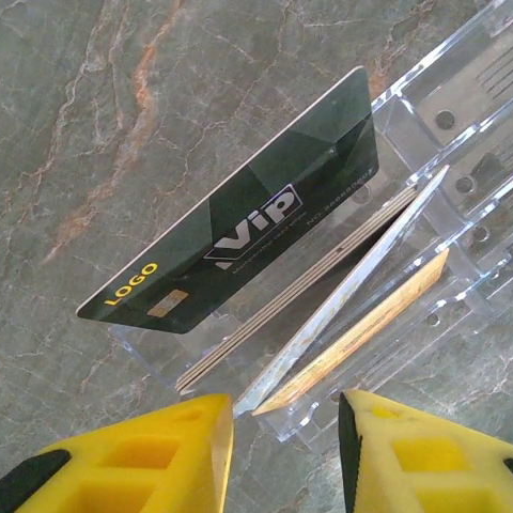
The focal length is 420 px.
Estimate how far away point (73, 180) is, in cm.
21.0
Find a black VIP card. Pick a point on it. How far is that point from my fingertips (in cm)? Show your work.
Where the fingertips would meet: pixel (279, 413), depth ≈ 9.4 cm
Black VIP card: pixel (306, 171), depth ≈ 10.8 cm
Ahead = object depth - fingertip depth = 10.8 - 9.4 = 1.4 cm
Right of the fingertips ≈ 0.7 cm
Down from the fingertips ≈ -5.7 cm
Straight-line distance = √(ahead² + right² + down²) = √(1.4² + 0.7² + (-5.7)²) = 5.9 cm
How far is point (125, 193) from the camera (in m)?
0.210
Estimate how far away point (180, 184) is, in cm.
20.9
